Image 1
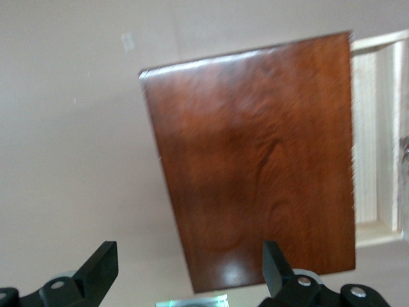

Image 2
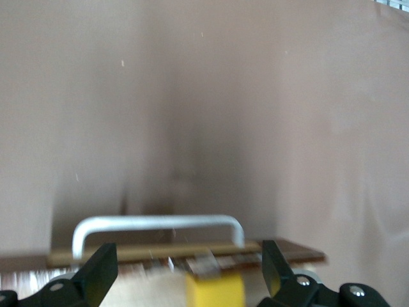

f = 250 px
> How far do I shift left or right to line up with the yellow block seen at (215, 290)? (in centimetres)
Right by 1.9 cm
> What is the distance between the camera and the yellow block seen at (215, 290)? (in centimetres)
24.1 cm
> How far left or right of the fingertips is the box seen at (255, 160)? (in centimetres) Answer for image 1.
Right by 7.6 cm
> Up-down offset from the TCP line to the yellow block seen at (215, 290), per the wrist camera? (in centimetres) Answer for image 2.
Down by 7.6 cm
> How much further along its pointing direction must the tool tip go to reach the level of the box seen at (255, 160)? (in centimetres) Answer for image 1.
16.9 cm
